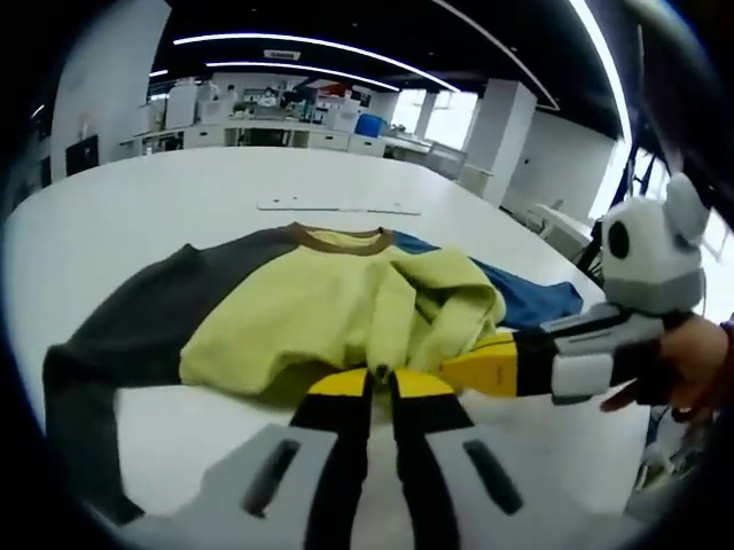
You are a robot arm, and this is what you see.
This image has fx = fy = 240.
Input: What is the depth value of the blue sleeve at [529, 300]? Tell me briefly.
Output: The depth of the blue sleeve at [529, 300] is 0.286 m.
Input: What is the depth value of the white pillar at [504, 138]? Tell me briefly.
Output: The depth of the white pillar at [504, 138] is 3.202 m.
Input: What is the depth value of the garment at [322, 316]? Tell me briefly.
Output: The depth of the garment at [322, 316] is 0.140 m.
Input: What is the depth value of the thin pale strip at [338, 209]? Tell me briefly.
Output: The depth of the thin pale strip at [338, 209] is 0.384 m.
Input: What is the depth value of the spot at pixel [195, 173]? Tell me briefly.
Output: The depth of the spot at pixel [195, 173] is 0.409 m.
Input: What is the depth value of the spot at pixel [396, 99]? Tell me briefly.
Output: The depth of the spot at pixel [396, 99] is 5.578 m.
